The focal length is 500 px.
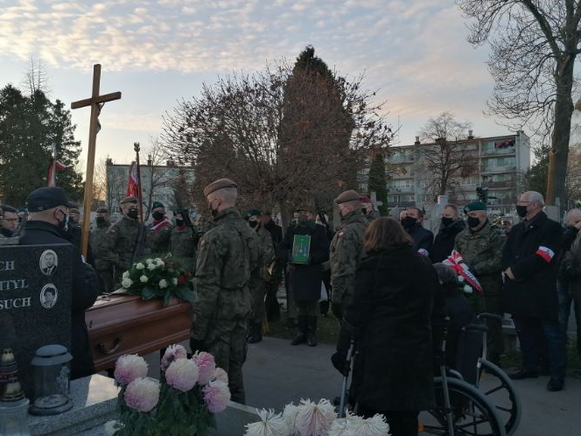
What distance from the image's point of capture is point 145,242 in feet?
29.7

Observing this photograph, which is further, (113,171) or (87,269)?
(113,171)

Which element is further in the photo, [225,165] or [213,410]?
[225,165]

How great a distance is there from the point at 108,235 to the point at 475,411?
650 centimetres

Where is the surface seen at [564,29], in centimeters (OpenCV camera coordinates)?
(774, -532, 1423)

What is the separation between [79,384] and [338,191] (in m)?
12.1

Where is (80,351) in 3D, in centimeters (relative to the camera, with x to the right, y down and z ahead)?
(-141, 89, 336)

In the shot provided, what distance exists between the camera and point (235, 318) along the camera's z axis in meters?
4.34

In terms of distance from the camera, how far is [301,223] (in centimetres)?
794

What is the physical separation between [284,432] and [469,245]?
537cm

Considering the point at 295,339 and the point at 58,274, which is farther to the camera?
the point at 295,339

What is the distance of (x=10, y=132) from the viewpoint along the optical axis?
111ft

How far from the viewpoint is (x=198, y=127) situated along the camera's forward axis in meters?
11.4

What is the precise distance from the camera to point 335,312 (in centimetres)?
648

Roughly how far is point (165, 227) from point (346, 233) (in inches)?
160

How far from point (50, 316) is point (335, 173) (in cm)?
956

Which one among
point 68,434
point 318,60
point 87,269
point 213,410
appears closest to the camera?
point 213,410

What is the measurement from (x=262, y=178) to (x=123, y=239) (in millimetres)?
3274

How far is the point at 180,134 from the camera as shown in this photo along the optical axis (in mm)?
11826

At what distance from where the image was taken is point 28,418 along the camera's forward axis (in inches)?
103

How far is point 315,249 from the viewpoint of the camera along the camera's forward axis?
7794 mm

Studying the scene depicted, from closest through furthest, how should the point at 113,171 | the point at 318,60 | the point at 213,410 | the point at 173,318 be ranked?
the point at 213,410
the point at 173,318
the point at 318,60
the point at 113,171

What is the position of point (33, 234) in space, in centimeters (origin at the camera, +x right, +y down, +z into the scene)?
(-164, 10, 318)
